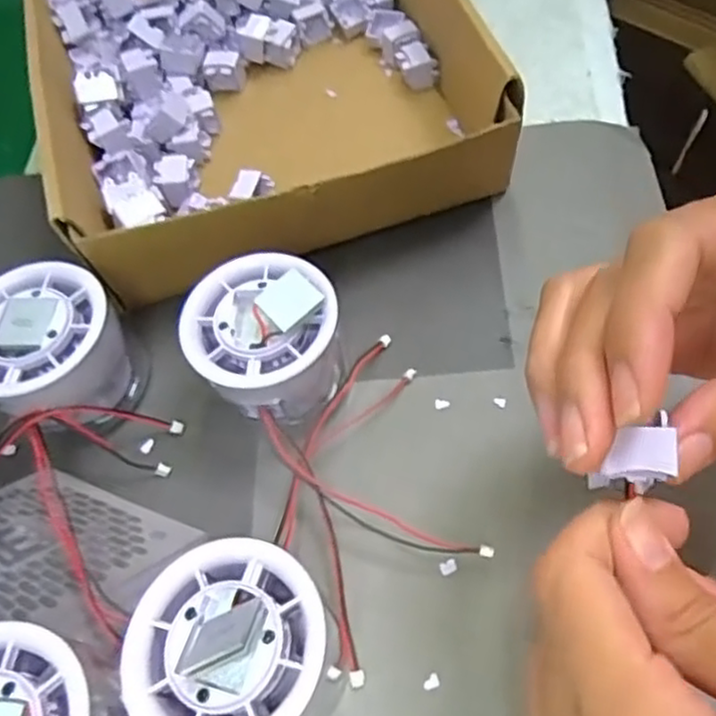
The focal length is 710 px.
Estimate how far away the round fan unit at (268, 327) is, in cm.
28.1
